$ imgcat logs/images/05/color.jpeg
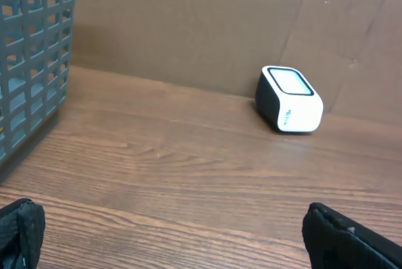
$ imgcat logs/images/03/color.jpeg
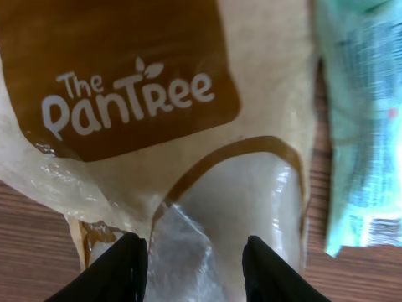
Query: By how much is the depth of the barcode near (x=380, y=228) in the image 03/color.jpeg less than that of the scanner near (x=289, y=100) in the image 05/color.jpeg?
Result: 332mm
